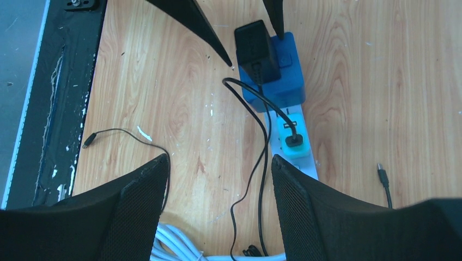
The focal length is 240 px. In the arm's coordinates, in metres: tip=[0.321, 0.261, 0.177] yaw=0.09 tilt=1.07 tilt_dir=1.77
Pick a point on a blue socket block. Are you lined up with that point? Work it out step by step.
Blue socket block: at (284, 91)
Spot straight below the gripper: (247, 167)
Error right in the picture ≈ 0.046 m
Error up in the picture ≈ 0.066 m
Picture right, in the arm's axes = (cos(yaw), sin(yaw)) = (cos(0.09), sin(0.09)) = (0.996, 0.090)
Picture up, in the arm's axes = (-sin(yaw), cos(yaw)) = (-0.090, 0.996)
Move = error right × picture right + error up × picture up = 0.046 × (0.996, 0.090) + 0.066 × (-0.090, 0.996) = (0.040, 0.070) m
New position = tip + move = (0.321, 0.261) + (0.040, 0.070) = (0.361, 0.331) m
Length of the move = √(0.040² + 0.070²) = 0.081 m
Lined up (within 0.02 m)? 0.081 ≥ 0.02, so no
